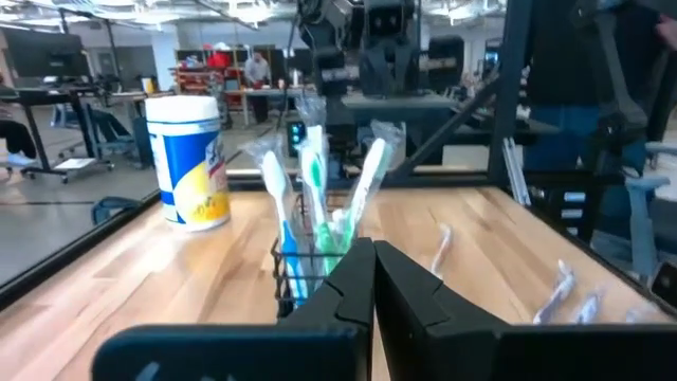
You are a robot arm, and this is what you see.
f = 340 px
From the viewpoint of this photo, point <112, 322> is 0.346m away.
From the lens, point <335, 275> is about 0.079m away.
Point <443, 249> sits 0.467m from the camera.
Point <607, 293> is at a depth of 0.378m.
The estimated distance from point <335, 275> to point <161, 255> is 0.461m.
